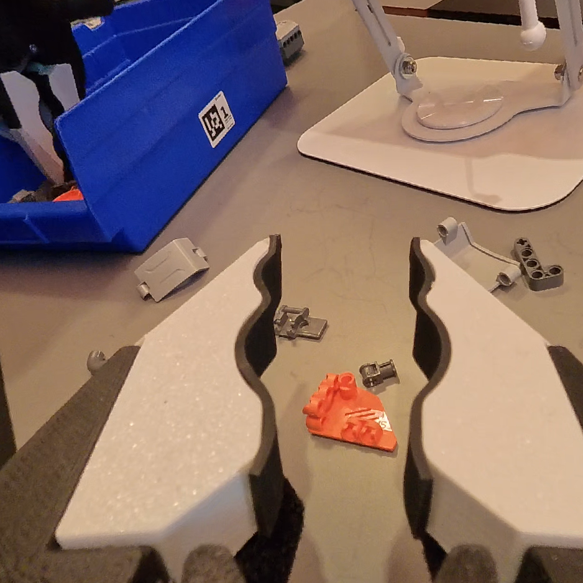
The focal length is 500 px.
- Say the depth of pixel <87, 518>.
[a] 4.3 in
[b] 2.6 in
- [b]
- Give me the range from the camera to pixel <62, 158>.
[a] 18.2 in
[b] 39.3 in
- [a]
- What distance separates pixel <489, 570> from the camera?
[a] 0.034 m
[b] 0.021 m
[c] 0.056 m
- [c]
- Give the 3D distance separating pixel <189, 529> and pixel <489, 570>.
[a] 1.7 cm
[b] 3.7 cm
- [b]
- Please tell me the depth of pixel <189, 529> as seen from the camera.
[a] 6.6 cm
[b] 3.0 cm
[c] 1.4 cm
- [a]
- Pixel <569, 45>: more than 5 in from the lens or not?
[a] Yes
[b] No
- [a]
